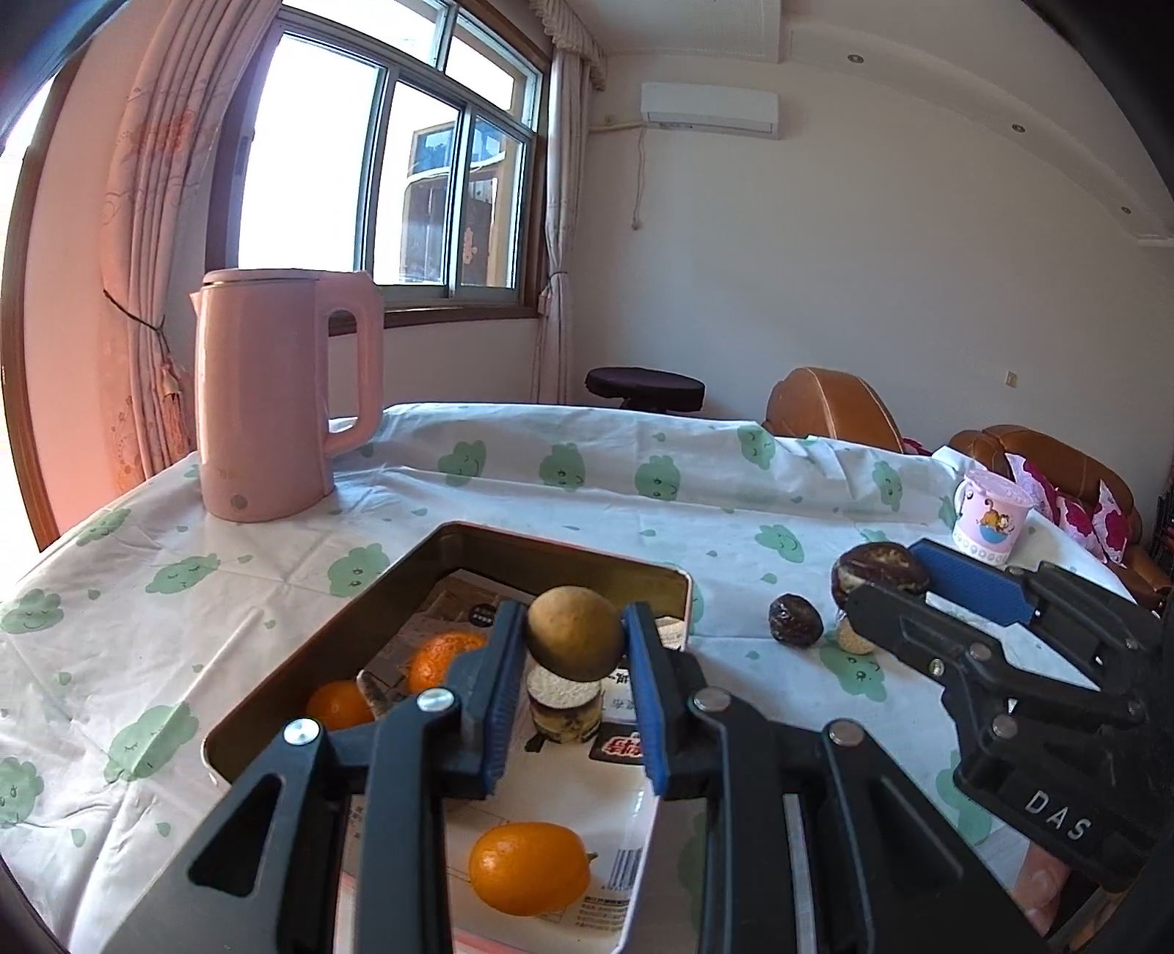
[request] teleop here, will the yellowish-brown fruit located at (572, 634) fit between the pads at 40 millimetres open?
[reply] Yep.
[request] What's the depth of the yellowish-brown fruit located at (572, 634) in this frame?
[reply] Maybe 107 millimetres.
